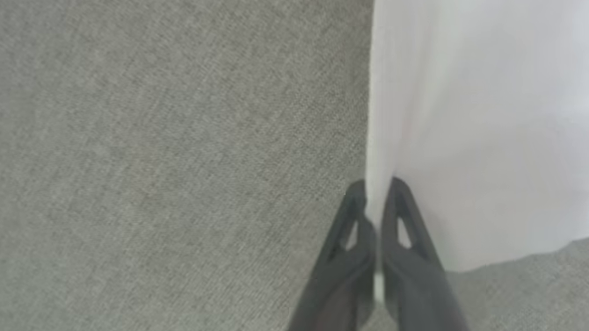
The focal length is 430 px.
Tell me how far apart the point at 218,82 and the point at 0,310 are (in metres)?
0.162

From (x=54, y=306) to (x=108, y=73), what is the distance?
11.1cm

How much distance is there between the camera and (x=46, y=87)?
0.194 meters

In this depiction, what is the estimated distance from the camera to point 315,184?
0.161 meters

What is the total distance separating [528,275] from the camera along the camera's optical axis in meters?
0.144

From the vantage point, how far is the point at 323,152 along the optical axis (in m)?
0.157

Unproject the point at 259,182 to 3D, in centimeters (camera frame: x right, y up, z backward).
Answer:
(-1.2, -0.6, -16.8)

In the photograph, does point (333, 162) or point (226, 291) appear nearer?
point (333, 162)

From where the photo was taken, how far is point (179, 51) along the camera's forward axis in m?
0.168

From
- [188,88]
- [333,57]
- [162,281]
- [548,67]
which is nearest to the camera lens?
[548,67]

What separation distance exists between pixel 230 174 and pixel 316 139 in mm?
37

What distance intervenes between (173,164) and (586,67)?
0.152 metres

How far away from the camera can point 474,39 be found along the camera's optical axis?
0.418 feet

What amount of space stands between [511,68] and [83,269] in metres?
0.192

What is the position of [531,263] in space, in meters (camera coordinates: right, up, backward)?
(0.085, -0.036, -0.142)

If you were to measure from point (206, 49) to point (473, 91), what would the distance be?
0.313 ft

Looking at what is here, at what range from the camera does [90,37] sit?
18.1cm

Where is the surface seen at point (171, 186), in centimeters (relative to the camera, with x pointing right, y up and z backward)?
(-4.6, -0.8, -18.2)

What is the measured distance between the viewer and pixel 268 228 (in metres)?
0.171

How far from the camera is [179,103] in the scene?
173mm

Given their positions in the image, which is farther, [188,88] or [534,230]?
[188,88]

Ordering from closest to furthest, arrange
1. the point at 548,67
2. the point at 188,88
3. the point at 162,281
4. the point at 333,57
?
the point at 548,67 < the point at 333,57 < the point at 188,88 < the point at 162,281

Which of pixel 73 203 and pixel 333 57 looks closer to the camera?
pixel 333 57
